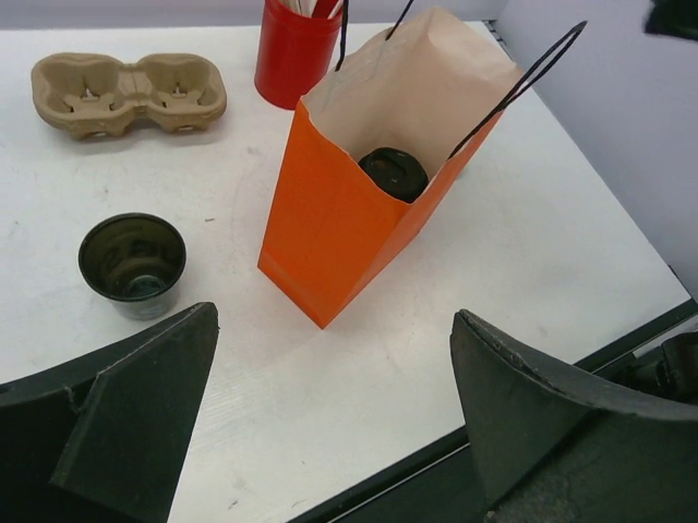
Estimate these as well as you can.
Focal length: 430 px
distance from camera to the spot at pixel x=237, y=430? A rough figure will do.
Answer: approx. 433 mm
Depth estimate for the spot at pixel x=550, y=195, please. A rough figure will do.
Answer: approx. 734 mm
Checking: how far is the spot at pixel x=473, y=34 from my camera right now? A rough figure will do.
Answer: approx. 398 mm
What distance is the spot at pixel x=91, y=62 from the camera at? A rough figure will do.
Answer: approx. 516 mm
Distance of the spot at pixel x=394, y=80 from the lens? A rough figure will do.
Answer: approx. 449 mm
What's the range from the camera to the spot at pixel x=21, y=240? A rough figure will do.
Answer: approx. 456 mm
